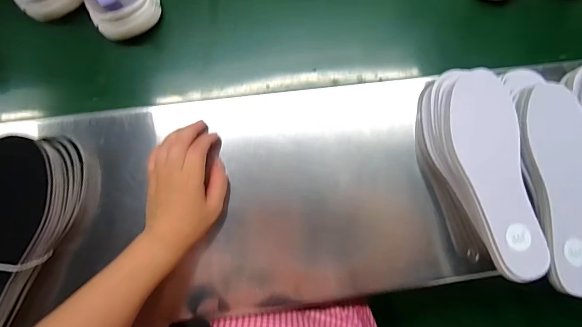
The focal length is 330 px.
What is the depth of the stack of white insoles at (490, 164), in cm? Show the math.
Edges: (458, 69), (509, 280)
Physical size ≈ 24.1 cm
Apparent size = sqrt((509 - 458)^2 + (280 - 69)^2) = 217 px
Depth = focal length * physical size / apparent size = 330 * 24.1 / 217 = 36.6 cm
